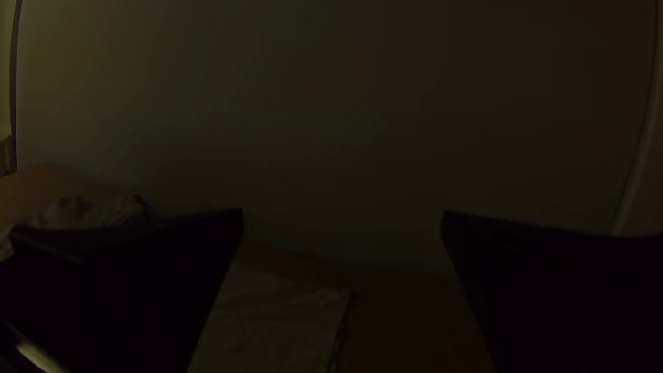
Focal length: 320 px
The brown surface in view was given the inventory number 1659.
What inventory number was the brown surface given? 1659
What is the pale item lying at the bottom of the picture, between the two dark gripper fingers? a piece of cloth
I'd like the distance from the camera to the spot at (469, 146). ~463 mm
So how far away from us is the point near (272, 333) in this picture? ~377 mm
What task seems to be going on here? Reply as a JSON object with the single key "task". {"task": "handling or folding cloth"}
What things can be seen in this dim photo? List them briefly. two dark gripper fingers, cloths, a brown surface, a plain wall or panel
